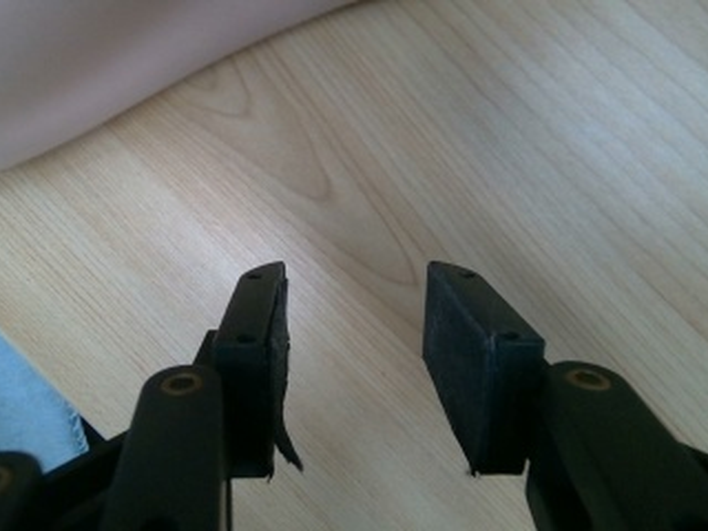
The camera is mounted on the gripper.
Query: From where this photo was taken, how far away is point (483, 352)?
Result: 7.5 centimeters
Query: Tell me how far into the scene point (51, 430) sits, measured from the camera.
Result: 24.3 centimeters
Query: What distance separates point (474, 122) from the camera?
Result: 14.8 centimeters
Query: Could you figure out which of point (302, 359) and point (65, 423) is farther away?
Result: point (65, 423)
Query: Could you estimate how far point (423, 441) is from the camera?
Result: 16.4 centimeters
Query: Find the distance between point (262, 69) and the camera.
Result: 14.6 centimeters
